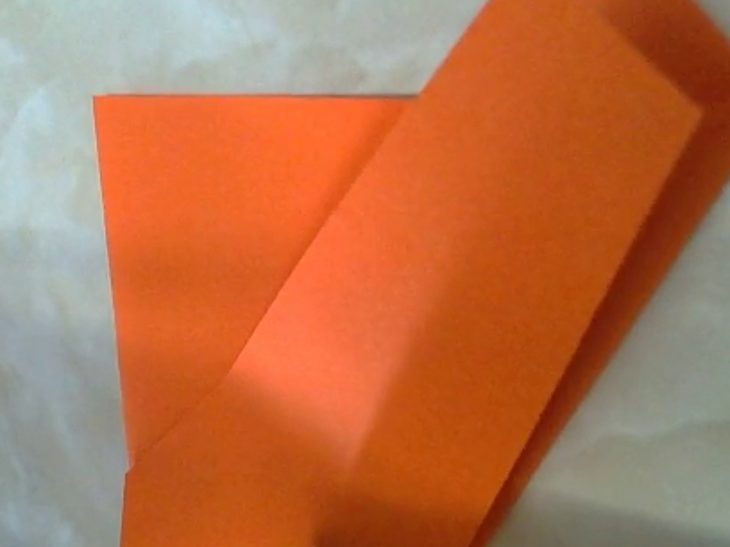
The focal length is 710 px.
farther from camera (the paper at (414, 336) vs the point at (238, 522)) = the point at (238, 522)
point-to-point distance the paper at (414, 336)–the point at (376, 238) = 0.01m
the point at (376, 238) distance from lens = 0.07m
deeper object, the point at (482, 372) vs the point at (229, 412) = the point at (229, 412)
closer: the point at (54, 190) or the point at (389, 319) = the point at (389, 319)
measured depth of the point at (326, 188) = 0.08m
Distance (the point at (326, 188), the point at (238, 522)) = 0.05m
